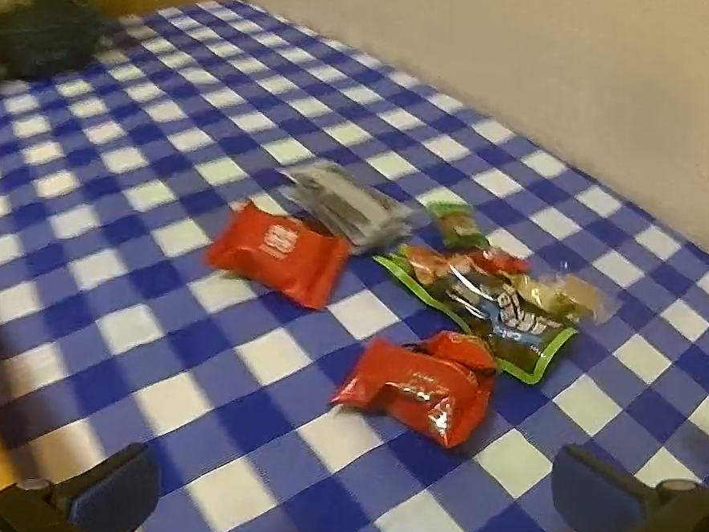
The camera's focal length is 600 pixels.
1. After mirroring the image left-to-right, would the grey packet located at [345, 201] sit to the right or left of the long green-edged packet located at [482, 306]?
Right.
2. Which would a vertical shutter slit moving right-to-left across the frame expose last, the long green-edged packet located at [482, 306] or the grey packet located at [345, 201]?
The grey packet.
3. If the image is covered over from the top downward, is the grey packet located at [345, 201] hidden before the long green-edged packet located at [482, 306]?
Yes.
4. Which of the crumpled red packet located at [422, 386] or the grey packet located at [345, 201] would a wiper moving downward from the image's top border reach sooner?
The grey packet.
